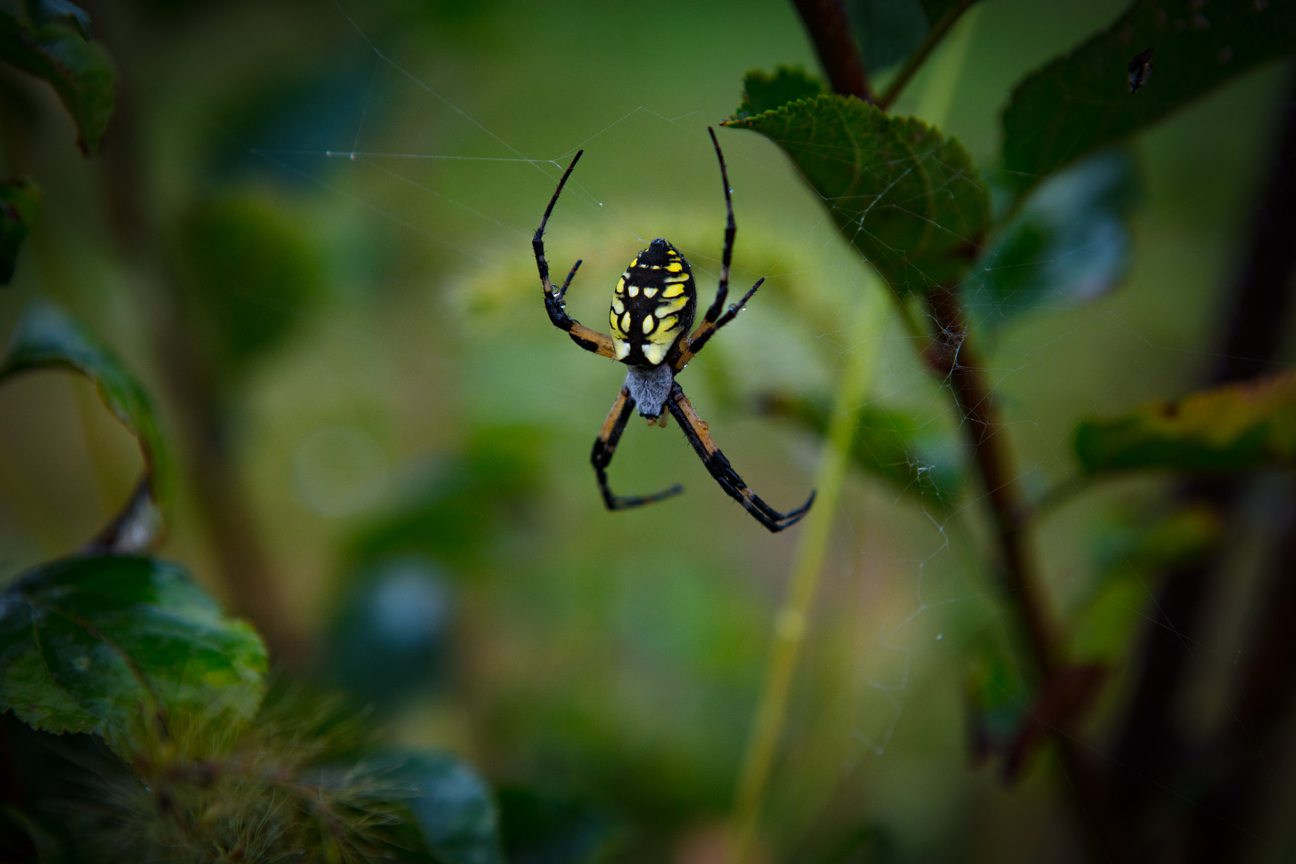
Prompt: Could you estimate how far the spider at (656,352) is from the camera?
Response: 0.128 meters

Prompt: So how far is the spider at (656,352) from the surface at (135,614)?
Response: 0.073 meters

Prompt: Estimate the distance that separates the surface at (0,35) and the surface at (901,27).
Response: 0.084 meters

